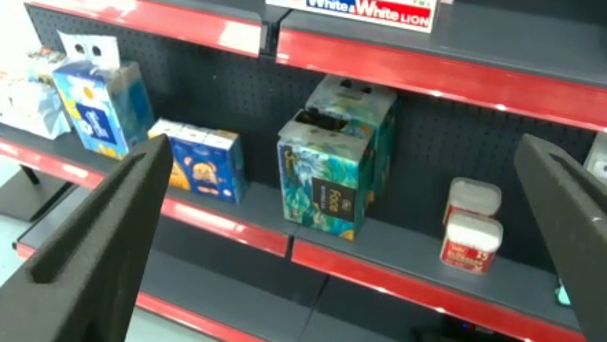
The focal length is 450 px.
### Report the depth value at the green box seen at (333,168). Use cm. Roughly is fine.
about 67 cm

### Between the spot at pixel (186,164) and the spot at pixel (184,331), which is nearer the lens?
the spot at pixel (186,164)

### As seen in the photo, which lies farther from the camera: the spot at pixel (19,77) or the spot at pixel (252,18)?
the spot at pixel (19,77)

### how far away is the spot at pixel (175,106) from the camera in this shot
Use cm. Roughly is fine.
about 101 cm

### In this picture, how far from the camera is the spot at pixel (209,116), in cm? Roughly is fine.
about 99 cm

